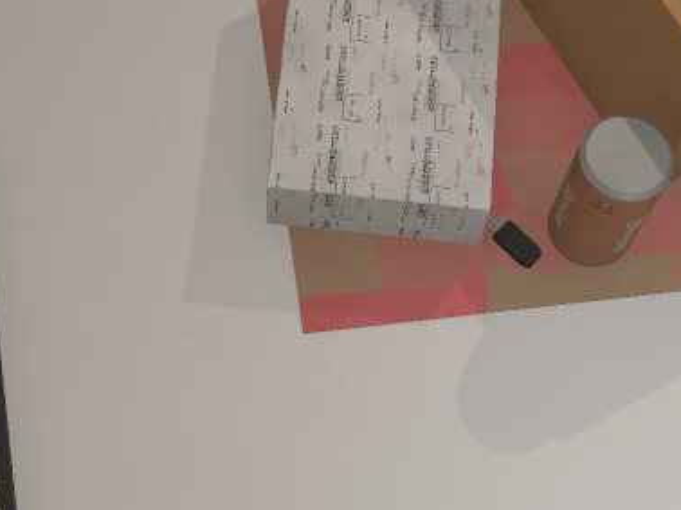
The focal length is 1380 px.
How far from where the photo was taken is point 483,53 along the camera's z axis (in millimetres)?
1023

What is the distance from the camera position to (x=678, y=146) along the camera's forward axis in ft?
3.241

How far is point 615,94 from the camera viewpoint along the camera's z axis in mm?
1039

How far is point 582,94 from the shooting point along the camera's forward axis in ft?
3.562
